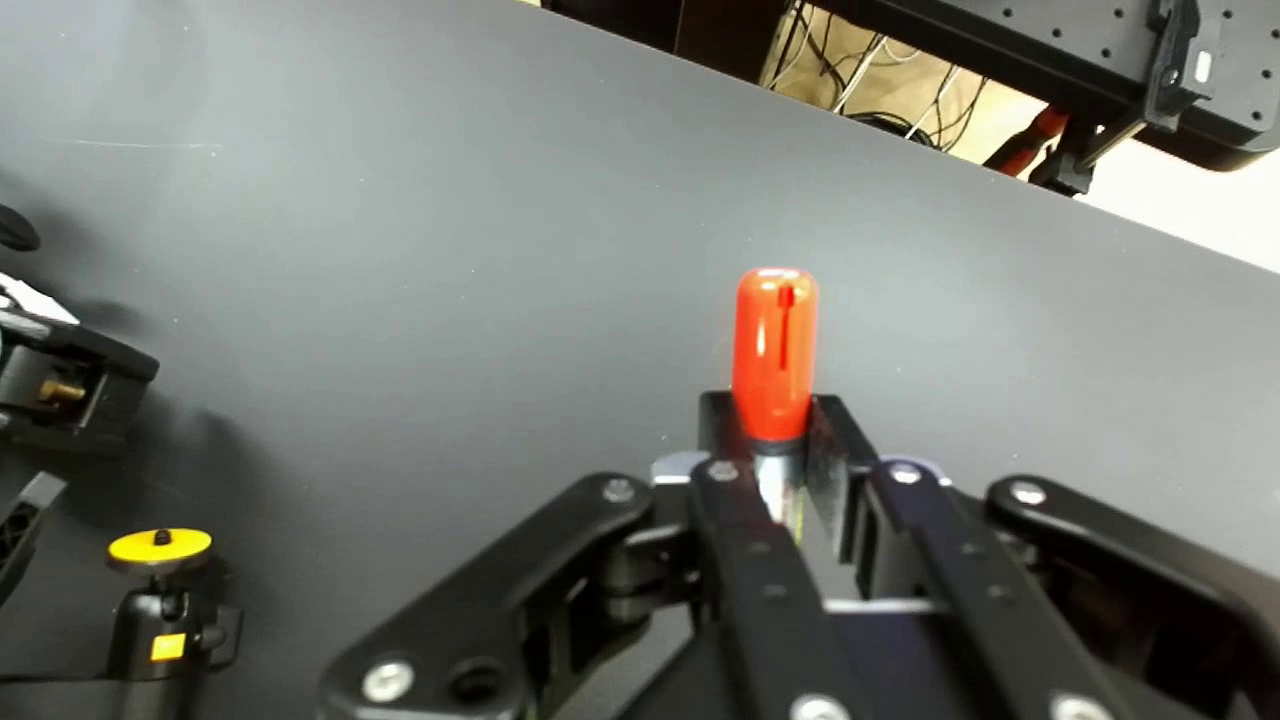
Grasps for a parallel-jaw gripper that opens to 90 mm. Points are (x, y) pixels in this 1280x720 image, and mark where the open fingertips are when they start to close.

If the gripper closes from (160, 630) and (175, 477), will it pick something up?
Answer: Yes

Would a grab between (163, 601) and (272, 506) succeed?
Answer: No

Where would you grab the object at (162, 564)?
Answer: [[175, 599], [191, 503]]

